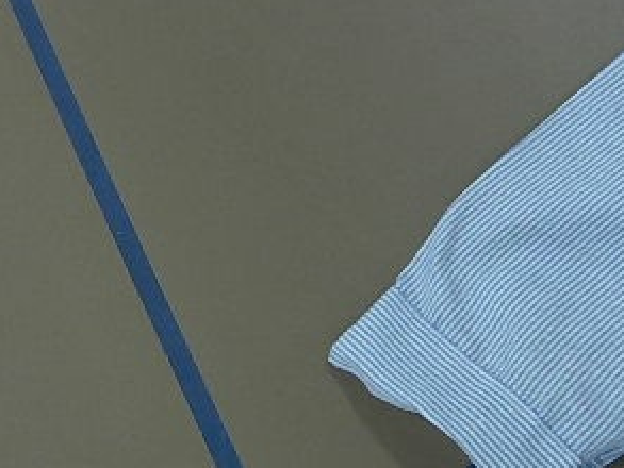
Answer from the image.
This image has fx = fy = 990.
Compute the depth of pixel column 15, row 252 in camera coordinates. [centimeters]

44.6 cm

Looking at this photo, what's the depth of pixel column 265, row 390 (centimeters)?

41.6 cm

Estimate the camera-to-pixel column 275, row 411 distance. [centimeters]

41.2 cm

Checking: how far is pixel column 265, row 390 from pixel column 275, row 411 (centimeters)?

1.0 cm

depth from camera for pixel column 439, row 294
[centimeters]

41.7 cm

